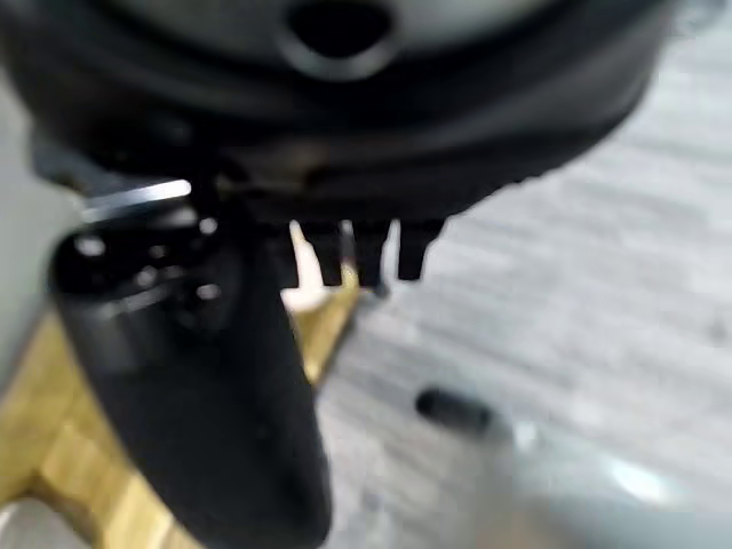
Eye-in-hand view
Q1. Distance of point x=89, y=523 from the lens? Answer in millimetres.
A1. 390 mm

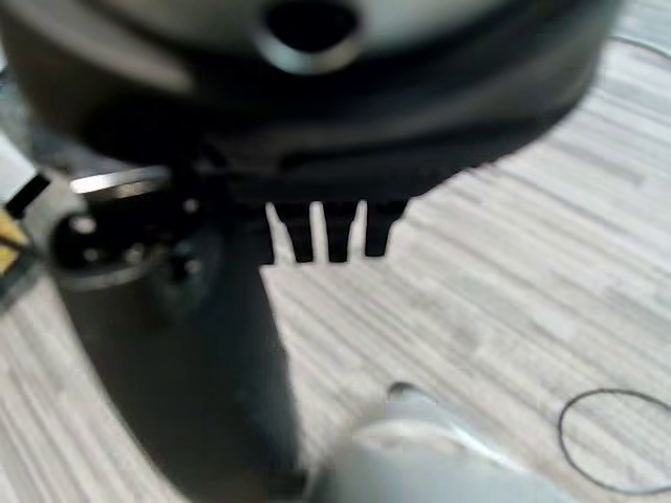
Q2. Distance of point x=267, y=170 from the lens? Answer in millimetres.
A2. 60 mm

